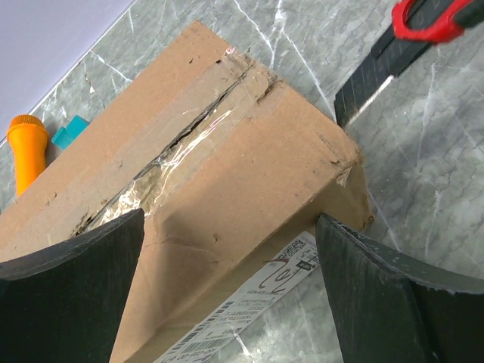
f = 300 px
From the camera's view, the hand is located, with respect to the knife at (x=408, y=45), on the left.
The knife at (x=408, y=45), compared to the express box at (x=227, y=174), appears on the right side in the image.
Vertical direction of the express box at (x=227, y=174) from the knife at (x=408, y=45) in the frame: down
